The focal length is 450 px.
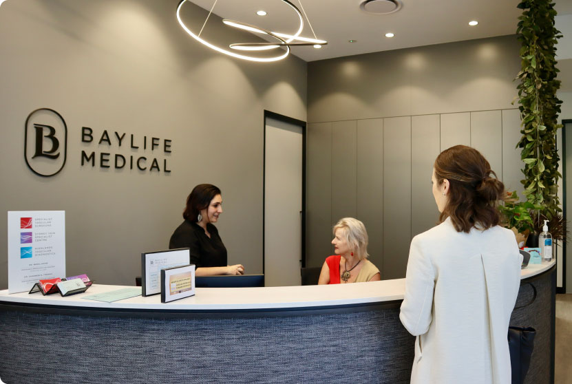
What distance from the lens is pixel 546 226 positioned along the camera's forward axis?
144 inches

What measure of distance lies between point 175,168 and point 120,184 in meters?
0.74

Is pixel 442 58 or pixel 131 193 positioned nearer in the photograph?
pixel 131 193

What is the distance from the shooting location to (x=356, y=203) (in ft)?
22.3

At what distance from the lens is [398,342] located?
218 cm

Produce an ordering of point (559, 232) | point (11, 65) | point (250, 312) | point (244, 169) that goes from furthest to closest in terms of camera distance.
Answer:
1. point (244, 169)
2. point (559, 232)
3. point (11, 65)
4. point (250, 312)

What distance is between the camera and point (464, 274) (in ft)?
5.69

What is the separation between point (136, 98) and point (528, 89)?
3.59 meters

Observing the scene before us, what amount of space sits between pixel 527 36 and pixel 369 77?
293cm

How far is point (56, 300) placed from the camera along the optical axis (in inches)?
79.8

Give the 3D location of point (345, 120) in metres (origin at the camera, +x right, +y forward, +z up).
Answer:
(0.92, 6.94, 1.12)

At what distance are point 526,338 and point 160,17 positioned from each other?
423 cm

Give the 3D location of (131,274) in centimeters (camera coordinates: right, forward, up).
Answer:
(-146, 424, -78)

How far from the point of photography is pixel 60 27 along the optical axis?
11.8 ft

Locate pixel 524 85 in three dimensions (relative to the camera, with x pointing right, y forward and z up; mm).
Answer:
(2137, 3998, 951)

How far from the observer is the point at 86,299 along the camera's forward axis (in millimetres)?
2021

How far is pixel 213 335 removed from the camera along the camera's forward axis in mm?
1970

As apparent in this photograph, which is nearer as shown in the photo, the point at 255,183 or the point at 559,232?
the point at 559,232

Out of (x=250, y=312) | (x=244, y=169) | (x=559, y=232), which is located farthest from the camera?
(x=244, y=169)

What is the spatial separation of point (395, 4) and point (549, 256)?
3.14 m

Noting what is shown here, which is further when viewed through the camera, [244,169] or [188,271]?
[244,169]

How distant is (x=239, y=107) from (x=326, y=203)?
221 centimetres

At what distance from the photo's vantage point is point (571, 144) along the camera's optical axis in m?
7.39
